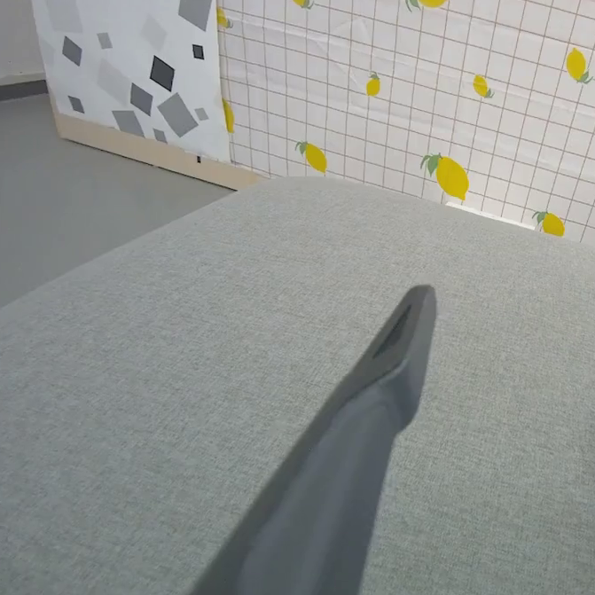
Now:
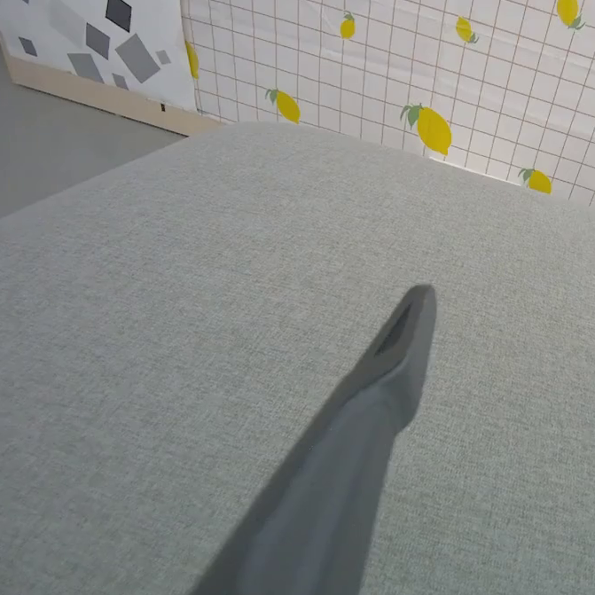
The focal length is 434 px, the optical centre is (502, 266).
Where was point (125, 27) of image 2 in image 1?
[167, 86]
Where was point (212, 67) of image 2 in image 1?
[246, 123]
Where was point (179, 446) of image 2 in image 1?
[251, 467]
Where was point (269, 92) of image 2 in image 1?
[298, 145]
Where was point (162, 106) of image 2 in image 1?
[198, 158]
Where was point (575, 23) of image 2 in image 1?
[584, 78]
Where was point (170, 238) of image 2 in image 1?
[231, 284]
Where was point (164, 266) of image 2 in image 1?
[228, 309]
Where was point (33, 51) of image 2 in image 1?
[80, 109]
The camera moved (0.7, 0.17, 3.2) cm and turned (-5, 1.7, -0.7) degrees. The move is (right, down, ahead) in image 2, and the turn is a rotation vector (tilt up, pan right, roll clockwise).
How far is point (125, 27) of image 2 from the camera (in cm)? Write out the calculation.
Same point in image 1: (167, 86)
Lens distortion: too large to triangulate
Estimated depth ≈ 91.1 cm
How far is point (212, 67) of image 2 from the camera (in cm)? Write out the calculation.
Same point in image 1: (246, 123)
Lens distortion: too large to triangulate
Estimated depth ≈ 93.4 cm
